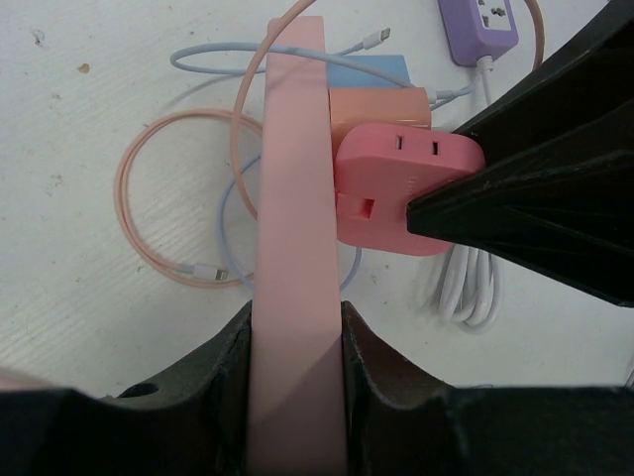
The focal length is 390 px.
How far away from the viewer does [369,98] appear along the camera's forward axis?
159 mm

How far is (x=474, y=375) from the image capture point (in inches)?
12.45

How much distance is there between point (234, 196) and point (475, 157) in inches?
6.53

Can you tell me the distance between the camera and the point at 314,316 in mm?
113

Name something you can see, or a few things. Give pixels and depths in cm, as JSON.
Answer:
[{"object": "purple socket", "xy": [479, 25], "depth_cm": 31.8}, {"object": "plug", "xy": [396, 188], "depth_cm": 14.4}, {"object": "long pink power strip", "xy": [294, 198], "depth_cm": 13.3}]

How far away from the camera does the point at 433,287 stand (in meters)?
0.31

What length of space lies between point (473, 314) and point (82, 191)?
270 millimetres

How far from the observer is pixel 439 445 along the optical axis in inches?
1.66

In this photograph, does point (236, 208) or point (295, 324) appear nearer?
point (295, 324)

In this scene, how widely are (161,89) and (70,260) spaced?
0.389ft

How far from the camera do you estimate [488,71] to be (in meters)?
0.34

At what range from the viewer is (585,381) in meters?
0.37

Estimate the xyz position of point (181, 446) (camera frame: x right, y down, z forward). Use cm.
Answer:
(-2.2, 3.2, 6.0)

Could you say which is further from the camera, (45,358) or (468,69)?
(468,69)

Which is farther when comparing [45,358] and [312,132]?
[45,358]

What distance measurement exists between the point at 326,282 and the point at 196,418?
59 millimetres

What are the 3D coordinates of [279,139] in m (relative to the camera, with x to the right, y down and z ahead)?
(-0.016, -0.038, 0.146)

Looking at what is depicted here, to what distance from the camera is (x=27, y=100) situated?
216 millimetres
